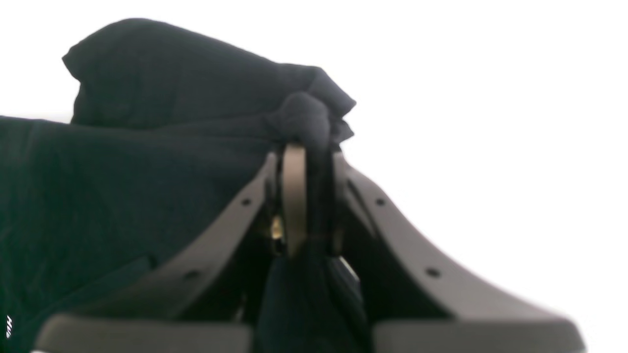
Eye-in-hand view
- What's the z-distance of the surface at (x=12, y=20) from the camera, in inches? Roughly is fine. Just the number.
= 10
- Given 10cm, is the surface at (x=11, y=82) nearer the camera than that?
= No.
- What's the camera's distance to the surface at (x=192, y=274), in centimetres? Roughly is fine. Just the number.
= 5
